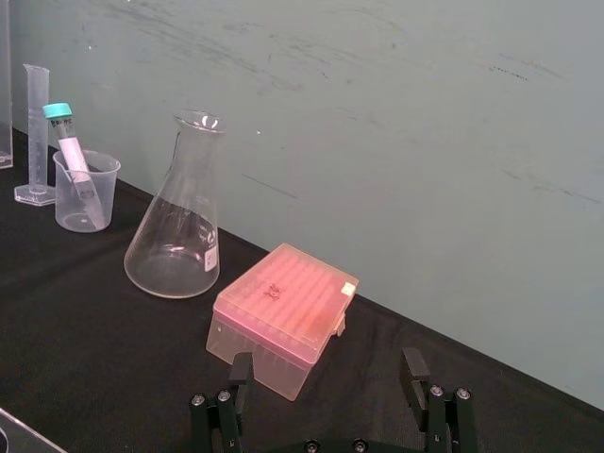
How far away does the conical flask at [179, 226] sit from the point where this was shot?
Answer:
30.1 cm
Straight-line distance, the conical flask at [179, 226] to the pink box at [283, 316]?
Answer:
11.3 cm
In terms of depth, which comes first from the camera: the surface at [541, 89] or the surface at [186, 321]?
Answer:
the surface at [186, 321]
Is the distance from the camera to the pink box at [283, 316] smaller than the distance from the camera to the surface at [431, 207]? Yes or no?
Answer:
yes
Say which is more distant from the camera: the surface at [18, 140] or the surface at [481, 376].
Answer:
the surface at [18, 140]
What distance separates the surface at [371, 226] from the camera?
Answer:
64.1 cm
how far away is the surface at [409, 113] from the camera in this shot
Answer:
56.3 cm
How far is the surface at [481, 376] to the surface at [371, 226]?
Answer:
32.0 cm
